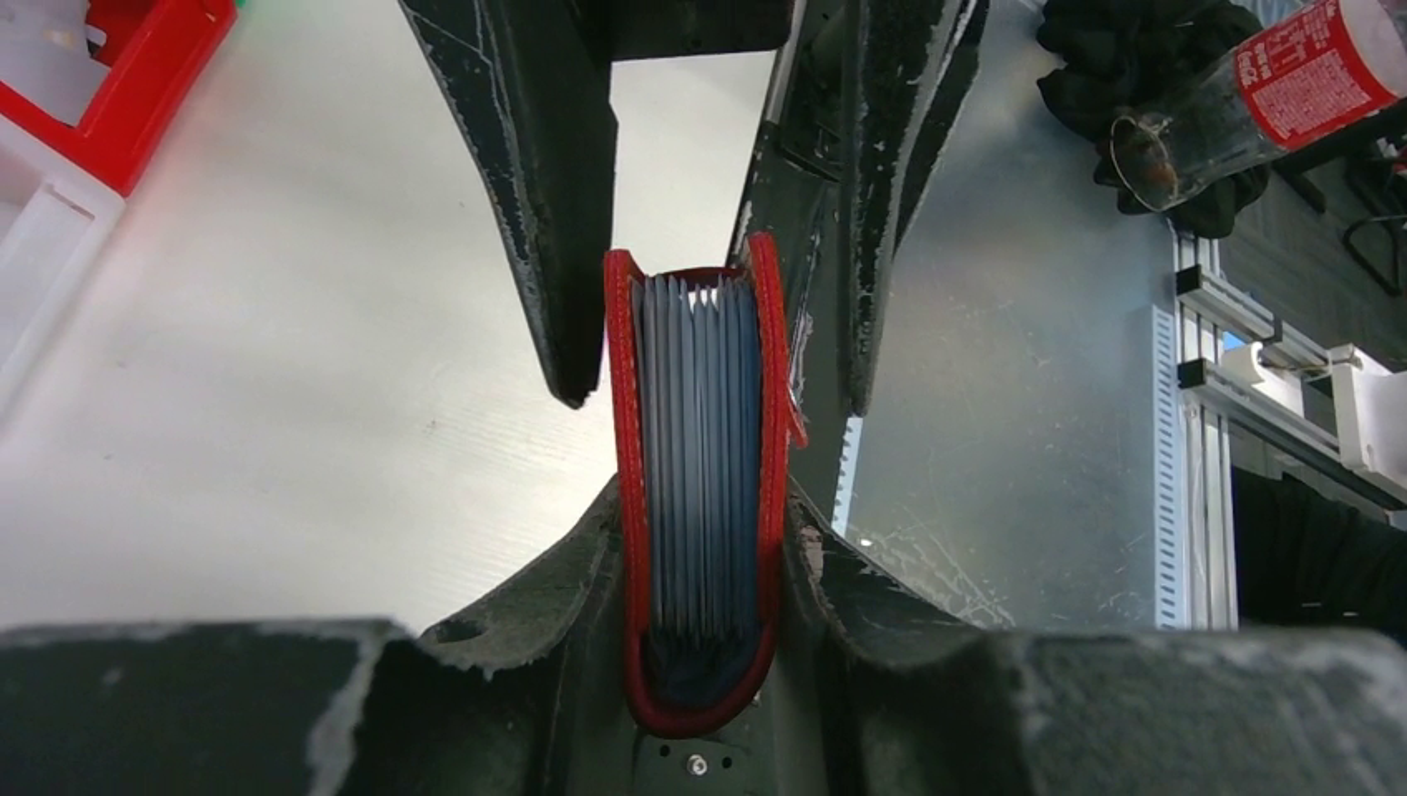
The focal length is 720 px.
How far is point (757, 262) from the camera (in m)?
0.107
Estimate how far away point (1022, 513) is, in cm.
57.8
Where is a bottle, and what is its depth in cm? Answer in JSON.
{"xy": [1311, 75], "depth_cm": 57.0}
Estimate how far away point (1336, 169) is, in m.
3.416
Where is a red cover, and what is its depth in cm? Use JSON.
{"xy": [676, 722], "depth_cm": 10.3}
